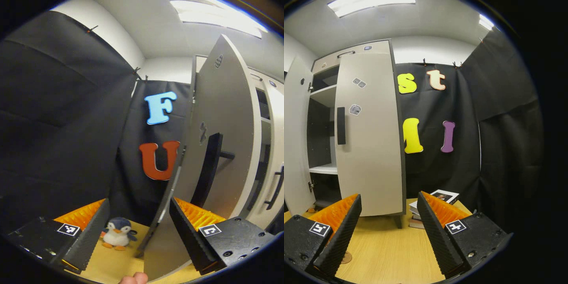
The estimated depth of the cabinet at 368,132 from the camera is 15 inches.
The estimated depth of the spot at pixel 361,187 from the camera is 14 inches.
The estimated depth of the spot at pixel 376,110 from the camera is 16 inches.
The estimated depth of the spot at pixel 454,131 from the camera is 43 inches.
The estimated depth of the spot at pixel 383,115 from the camera is 16 inches.
The estimated depth of the spot at pixel 461,117 from the camera is 43 inches.
Between the spot at pixel 415,213 and the spot at pixel 366,214, the greater distance from the camera belongs to the spot at pixel 415,213.
Between the spot at pixel 461,117 and the cabinet at 368,132, the distance is 36 inches.
